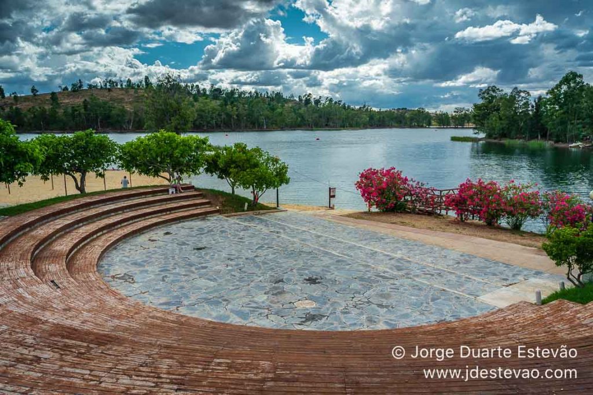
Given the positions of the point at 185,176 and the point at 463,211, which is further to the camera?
the point at 185,176

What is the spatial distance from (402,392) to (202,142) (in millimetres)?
21864

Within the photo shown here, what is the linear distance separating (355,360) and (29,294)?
22.3ft

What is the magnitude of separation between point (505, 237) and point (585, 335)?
13.0m

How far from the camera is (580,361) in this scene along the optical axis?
5.00 meters

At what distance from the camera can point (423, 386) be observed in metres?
4.45

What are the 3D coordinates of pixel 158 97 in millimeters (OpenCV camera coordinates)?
(-26041, -18968, 76875)

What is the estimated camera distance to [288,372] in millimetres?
4762

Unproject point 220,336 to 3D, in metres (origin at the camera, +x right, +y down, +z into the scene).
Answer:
(-1.26, 2.32, 6.77)

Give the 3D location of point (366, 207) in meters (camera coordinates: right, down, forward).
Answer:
(5.30, 0.79, 30.81)

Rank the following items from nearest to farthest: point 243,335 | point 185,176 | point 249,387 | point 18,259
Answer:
point 249,387, point 243,335, point 18,259, point 185,176

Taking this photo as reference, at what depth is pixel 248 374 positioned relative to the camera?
15.4ft

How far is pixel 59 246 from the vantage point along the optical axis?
1250 cm

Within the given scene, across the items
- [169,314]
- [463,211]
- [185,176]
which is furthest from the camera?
[185,176]

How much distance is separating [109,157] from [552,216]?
2370 centimetres

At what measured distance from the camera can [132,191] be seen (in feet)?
66.4

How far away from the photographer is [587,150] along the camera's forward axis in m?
79.2

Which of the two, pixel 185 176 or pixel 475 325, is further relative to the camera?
pixel 185 176

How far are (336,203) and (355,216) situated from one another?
9.53m

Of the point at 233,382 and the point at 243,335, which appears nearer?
the point at 233,382

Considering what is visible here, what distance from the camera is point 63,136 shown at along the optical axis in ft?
74.5

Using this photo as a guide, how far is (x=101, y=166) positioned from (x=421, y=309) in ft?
69.5

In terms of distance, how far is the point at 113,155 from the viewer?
24.4 m
